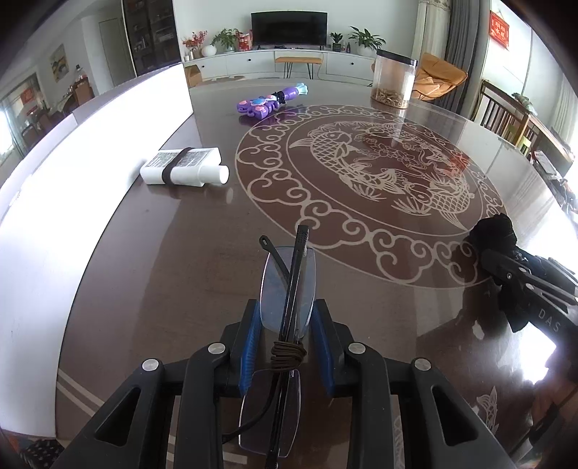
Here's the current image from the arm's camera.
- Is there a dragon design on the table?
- Yes, there is.
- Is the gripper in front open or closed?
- It looks open.
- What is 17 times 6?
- 17 times 6 is 102.
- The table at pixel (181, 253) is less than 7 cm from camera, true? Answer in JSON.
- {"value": false}
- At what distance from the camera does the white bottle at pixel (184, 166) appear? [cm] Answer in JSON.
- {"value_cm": 18.5}
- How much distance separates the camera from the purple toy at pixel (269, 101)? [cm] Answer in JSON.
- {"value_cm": 27.7}
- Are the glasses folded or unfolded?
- The glasses are folded, with a dark tie wrapped around them.
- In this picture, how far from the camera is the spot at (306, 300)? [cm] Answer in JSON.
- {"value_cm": 10.6}
